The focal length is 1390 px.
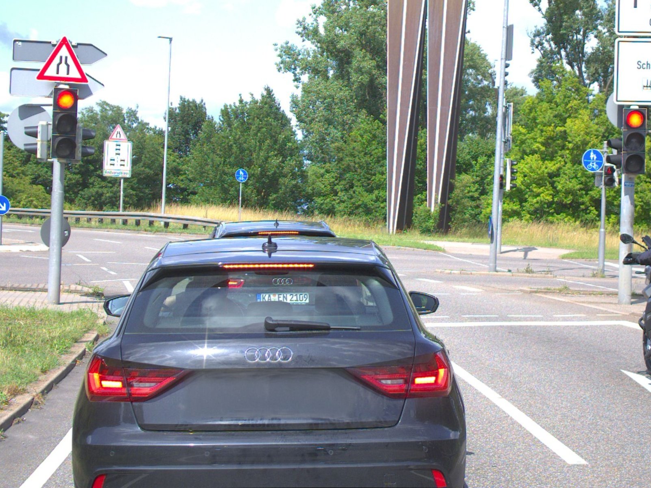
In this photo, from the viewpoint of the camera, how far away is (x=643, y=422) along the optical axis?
409 inches

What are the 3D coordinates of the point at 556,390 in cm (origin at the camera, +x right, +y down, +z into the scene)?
(203, 128, 1225)

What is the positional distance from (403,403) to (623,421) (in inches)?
200

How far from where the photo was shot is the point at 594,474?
8.28 meters

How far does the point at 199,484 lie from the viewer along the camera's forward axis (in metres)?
5.67

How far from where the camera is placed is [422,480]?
571 cm

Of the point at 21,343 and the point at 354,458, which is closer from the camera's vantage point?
the point at 354,458

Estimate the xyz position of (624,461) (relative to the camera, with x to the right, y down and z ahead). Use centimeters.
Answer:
(187, 135, 871)

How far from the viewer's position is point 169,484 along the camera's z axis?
5662 millimetres

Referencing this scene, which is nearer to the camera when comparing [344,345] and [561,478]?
[344,345]

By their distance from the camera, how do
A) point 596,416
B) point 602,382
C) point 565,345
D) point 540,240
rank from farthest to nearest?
point 540,240
point 565,345
point 602,382
point 596,416

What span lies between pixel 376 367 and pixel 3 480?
312 centimetres

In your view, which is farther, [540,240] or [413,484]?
[540,240]

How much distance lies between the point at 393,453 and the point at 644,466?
131 inches

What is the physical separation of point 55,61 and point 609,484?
1554 centimetres

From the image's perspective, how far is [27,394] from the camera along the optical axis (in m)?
11.2

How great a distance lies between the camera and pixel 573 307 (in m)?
22.3

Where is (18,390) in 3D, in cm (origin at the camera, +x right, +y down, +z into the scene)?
(-242, 114, 1099)

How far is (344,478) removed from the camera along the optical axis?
5.59m

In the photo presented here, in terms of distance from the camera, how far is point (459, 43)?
63820 mm

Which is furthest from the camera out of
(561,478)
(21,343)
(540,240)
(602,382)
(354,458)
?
(540,240)

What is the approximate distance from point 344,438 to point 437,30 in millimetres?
60294

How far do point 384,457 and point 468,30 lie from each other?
59.2m
